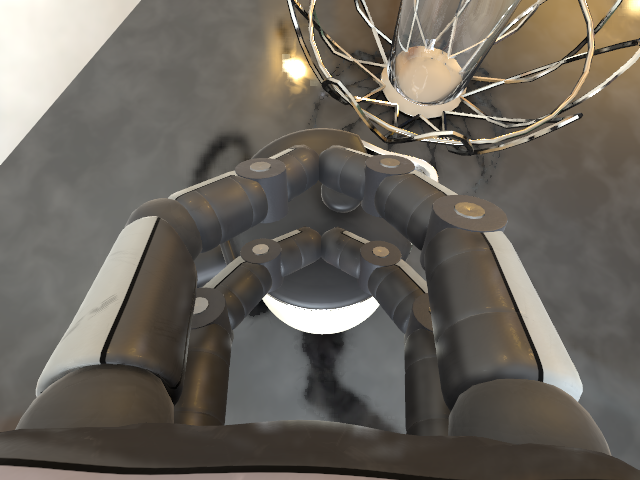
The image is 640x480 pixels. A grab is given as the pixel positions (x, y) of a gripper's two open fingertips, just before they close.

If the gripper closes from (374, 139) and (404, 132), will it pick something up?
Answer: No

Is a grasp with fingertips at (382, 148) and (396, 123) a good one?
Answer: Yes

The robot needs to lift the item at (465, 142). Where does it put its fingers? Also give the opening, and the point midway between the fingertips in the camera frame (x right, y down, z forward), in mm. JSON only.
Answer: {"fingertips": [[382, 151], [396, 123]], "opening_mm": 36, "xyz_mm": [72, -107, 334]}

